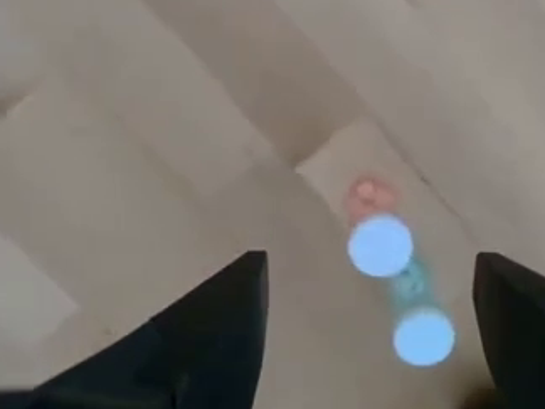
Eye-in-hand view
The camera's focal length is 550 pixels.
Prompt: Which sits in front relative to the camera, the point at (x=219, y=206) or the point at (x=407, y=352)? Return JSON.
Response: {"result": "point at (x=407, y=352)"}

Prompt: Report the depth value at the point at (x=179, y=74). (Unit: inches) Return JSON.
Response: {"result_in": 10.5}

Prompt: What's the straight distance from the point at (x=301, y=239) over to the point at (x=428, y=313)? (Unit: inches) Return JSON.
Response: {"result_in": 3.2}

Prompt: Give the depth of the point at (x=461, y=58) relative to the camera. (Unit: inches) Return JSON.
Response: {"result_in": 9.8}

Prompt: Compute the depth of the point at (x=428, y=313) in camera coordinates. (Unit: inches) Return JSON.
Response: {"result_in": 9.2}

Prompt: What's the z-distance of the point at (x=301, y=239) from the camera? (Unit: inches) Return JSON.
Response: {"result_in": 11.4}

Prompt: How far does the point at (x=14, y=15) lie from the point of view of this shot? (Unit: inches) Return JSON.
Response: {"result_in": 10.5}

